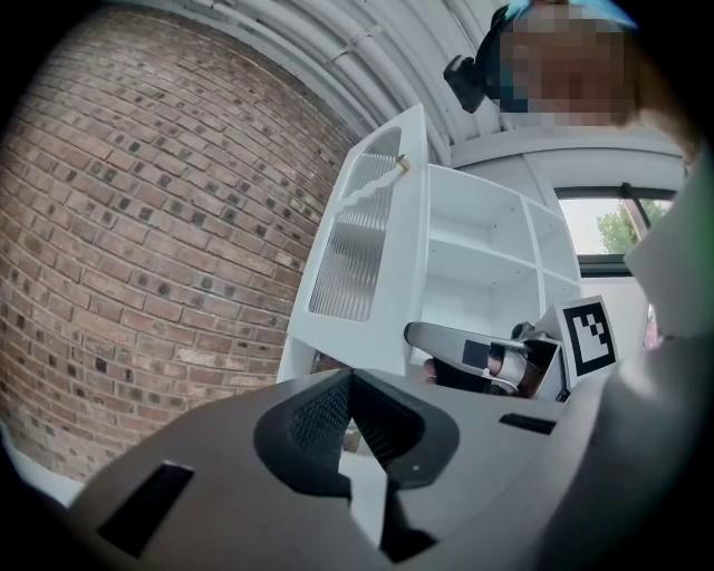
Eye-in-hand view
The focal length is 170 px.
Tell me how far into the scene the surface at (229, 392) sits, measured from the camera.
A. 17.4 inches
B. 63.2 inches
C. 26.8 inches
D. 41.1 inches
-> A. 17.4 inches
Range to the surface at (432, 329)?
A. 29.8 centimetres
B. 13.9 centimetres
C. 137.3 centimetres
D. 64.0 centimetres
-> B. 13.9 centimetres
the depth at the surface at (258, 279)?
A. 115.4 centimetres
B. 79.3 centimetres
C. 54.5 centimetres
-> C. 54.5 centimetres
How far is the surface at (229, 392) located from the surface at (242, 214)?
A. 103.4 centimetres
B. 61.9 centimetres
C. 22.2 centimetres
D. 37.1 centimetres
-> B. 61.9 centimetres
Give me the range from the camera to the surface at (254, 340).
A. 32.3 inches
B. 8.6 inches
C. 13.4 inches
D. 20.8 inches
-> D. 20.8 inches
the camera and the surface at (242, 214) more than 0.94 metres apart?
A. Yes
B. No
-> B. No
